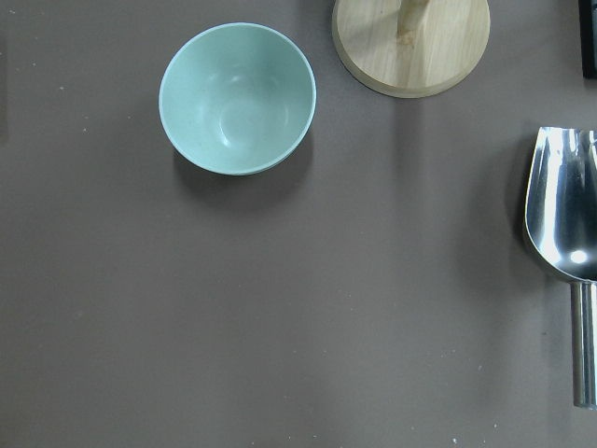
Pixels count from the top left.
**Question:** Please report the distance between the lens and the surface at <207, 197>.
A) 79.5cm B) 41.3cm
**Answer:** B

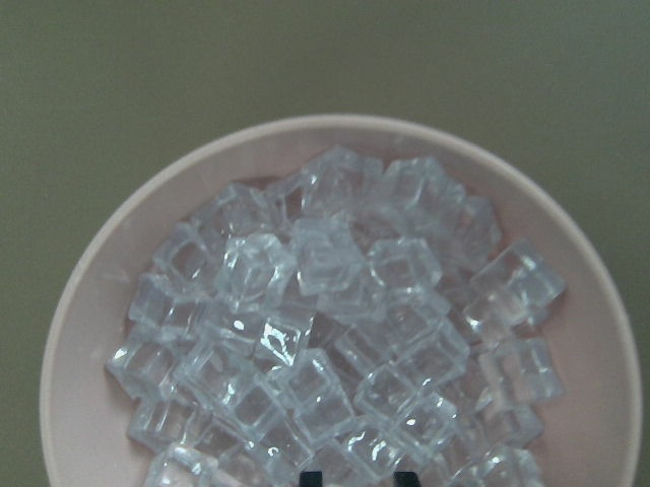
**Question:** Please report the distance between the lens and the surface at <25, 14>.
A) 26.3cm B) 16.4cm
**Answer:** A

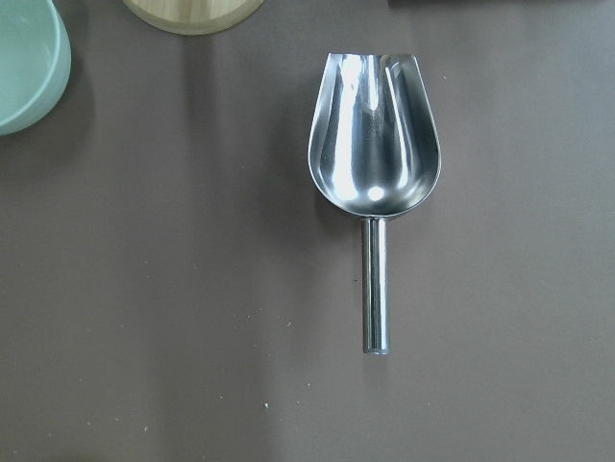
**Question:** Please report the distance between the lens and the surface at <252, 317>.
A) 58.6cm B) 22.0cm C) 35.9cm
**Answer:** C

